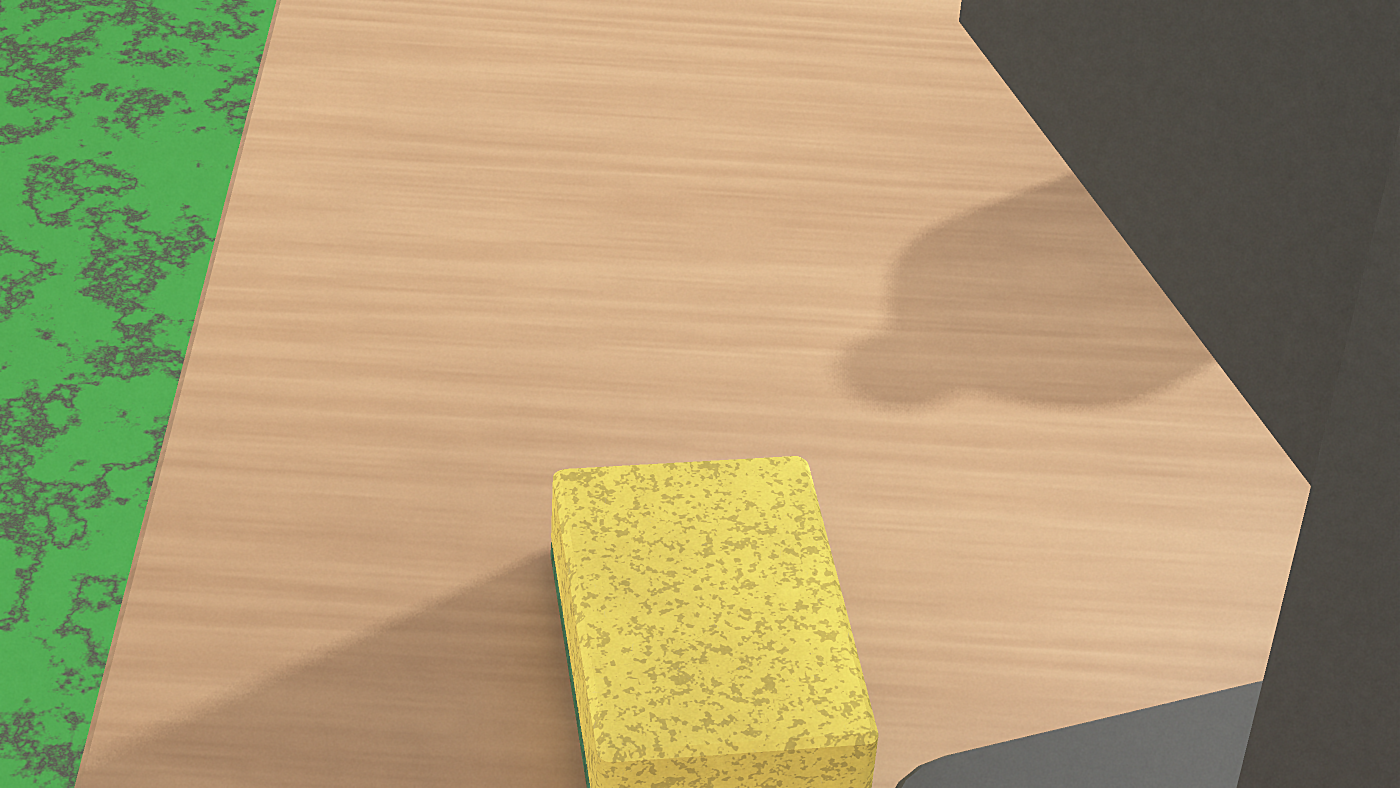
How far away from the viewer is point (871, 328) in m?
0.921

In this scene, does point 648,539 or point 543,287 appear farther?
point 543,287

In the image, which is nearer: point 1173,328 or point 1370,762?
point 1370,762

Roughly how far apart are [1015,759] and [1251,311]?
0.480 feet

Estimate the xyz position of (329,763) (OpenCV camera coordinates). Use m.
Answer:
(-0.095, 0.095, 0.772)

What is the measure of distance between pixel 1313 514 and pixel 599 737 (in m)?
0.201

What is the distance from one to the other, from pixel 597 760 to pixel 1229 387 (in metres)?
0.267

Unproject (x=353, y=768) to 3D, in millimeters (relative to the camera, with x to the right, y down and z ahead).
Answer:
(-89, 96, 771)

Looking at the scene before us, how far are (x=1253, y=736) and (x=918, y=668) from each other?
154 millimetres

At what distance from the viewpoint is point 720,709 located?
0.750 metres

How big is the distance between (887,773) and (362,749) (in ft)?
0.446

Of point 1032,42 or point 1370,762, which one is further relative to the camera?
point 1032,42

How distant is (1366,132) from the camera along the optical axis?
62.9cm

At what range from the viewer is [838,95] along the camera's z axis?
1017 mm

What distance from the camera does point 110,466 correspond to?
83.84 inches

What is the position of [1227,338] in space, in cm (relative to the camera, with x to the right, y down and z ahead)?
(12.4, -1.3, 70.4)

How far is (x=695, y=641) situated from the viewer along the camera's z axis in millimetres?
768

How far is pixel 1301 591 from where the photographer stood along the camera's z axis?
636 mm

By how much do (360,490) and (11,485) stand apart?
4.316 feet

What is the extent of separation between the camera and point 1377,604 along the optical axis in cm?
60.7

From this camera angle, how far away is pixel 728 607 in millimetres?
778

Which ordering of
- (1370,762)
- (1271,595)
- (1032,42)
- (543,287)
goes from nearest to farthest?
1. (1370,762)
2. (1032,42)
3. (1271,595)
4. (543,287)

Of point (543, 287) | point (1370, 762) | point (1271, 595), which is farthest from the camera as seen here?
point (543, 287)
